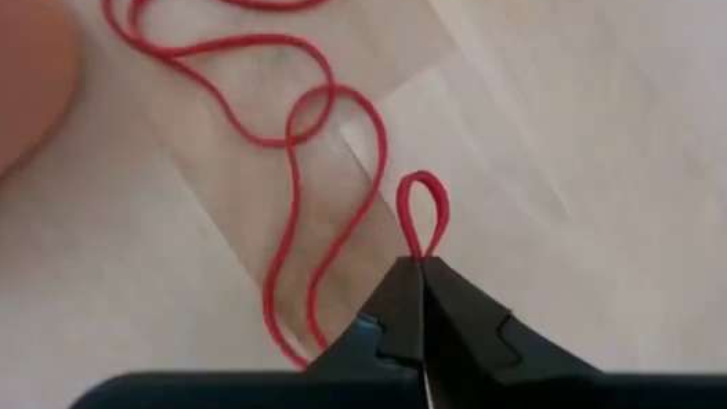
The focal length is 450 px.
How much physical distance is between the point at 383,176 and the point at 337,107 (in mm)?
26

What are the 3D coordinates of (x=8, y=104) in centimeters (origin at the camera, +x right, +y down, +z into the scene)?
(-10.5, -3.0, 13.4)

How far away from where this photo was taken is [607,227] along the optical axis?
145 millimetres

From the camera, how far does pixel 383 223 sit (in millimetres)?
143

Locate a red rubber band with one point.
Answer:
(303, 123)

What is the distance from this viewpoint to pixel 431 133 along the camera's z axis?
14.4cm

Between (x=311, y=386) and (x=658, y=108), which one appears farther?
(x=658, y=108)

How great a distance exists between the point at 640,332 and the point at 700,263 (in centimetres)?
3.1

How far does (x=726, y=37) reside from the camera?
0.484ft

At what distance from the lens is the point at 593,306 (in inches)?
5.70

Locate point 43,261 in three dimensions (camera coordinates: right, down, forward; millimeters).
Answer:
(-98, 18, 138)

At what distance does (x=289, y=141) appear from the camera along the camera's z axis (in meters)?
0.140

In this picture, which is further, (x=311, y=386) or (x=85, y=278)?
(x=85, y=278)

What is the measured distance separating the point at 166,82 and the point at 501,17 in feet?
0.355

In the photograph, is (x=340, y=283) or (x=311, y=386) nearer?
(x=311, y=386)

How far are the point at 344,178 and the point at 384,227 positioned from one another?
0.020m

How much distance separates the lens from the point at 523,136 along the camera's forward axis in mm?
145

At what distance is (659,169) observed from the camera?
0.146 meters
